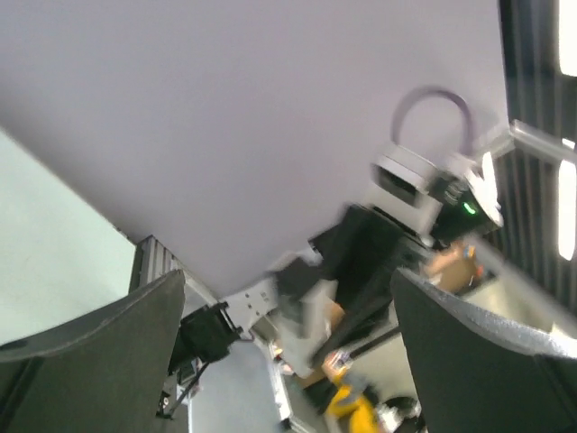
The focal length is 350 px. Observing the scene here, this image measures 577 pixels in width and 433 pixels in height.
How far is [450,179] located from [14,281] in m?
0.506

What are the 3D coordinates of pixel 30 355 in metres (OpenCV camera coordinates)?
(-0.045, 0.024, 0.060)

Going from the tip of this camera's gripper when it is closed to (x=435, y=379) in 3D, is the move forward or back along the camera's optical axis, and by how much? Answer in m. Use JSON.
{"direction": "back", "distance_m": 0.046}

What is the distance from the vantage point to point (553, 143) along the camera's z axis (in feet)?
2.706

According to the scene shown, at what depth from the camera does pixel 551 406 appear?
59 millimetres

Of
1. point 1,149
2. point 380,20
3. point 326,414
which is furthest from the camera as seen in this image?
point 326,414

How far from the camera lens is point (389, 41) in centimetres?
70.8

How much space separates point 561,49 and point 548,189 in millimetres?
1243

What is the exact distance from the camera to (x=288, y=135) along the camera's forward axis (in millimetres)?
772

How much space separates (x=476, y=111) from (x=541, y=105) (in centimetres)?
205.0

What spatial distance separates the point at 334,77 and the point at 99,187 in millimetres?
532

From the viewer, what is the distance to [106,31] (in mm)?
575

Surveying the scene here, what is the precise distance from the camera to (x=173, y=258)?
0.864m

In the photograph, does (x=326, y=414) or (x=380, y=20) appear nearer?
(x=380, y=20)

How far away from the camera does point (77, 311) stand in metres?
0.499

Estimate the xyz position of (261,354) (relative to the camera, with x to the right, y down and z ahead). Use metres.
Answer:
(-0.088, 0.400, 1.037)

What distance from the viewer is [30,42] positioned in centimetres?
55.6

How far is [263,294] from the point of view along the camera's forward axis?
1.938 feet

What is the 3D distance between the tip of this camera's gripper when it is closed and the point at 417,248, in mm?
159

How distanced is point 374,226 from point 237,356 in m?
0.709

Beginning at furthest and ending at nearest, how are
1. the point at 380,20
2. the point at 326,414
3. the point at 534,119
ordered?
the point at 326,414
the point at 534,119
the point at 380,20

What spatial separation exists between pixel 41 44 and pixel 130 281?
42.5 centimetres

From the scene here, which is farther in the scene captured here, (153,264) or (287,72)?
(153,264)

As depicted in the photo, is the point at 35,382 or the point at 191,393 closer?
the point at 35,382

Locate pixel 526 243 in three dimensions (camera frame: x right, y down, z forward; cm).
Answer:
(239.9, 24.4, 357.2)

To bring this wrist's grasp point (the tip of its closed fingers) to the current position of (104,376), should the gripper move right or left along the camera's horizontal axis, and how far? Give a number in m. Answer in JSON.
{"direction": "left", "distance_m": 0.043}

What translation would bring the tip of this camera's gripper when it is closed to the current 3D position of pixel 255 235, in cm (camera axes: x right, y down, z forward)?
(-9.1, 2.5, 76.0)
